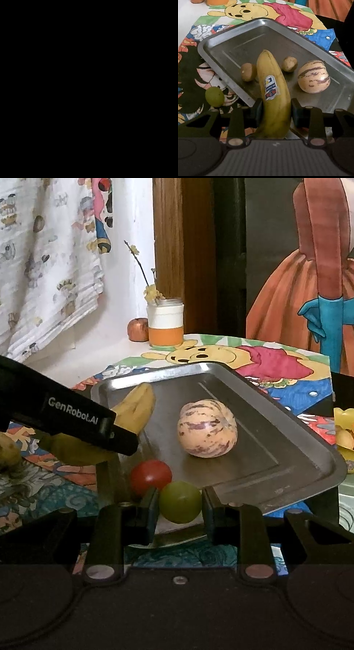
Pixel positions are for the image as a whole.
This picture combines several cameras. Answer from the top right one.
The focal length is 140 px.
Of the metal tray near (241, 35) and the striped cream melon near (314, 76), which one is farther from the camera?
metal tray
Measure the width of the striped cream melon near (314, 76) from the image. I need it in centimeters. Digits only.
4.6
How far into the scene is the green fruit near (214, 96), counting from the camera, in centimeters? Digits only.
16.2
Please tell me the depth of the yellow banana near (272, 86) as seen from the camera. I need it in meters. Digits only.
0.137
